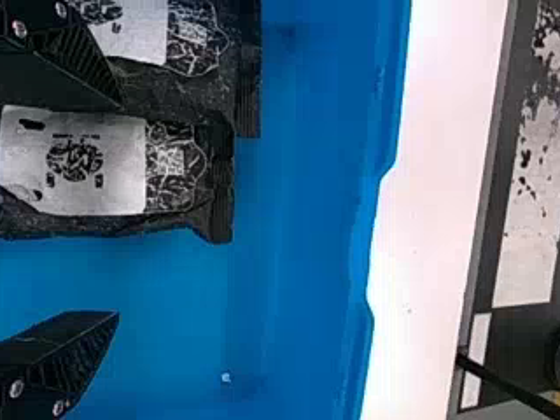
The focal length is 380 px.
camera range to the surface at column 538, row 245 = 172.7 cm
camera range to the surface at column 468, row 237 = 36.2 cm
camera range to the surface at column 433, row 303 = 35.2 cm
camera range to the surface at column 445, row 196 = 34.1 cm
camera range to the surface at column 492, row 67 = 34.9 cm
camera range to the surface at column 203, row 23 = 18.0 cm
